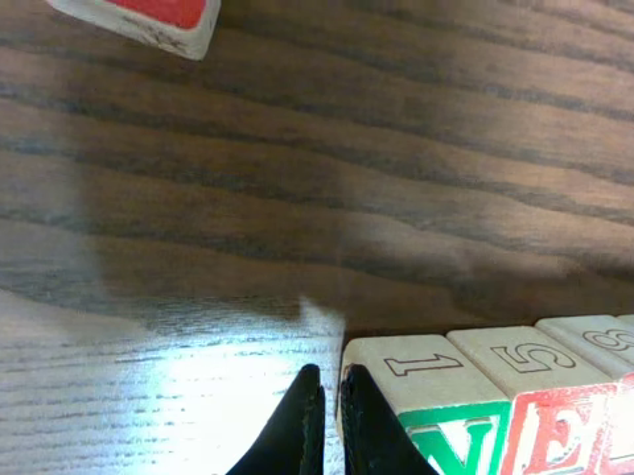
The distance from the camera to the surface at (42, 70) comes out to 0.084 meters.
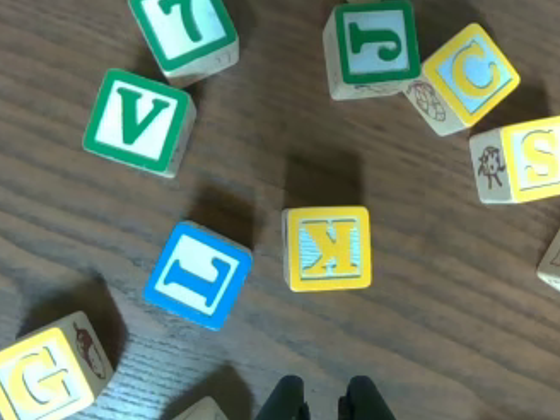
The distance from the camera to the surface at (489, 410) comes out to 0.237 meters.
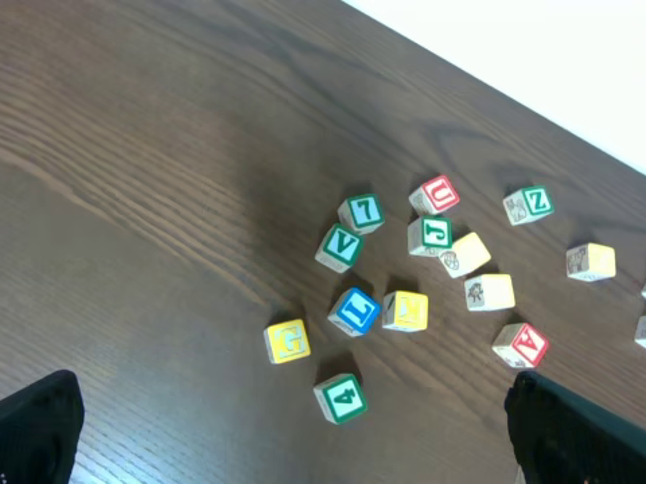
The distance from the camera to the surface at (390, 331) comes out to 0.408 meters.
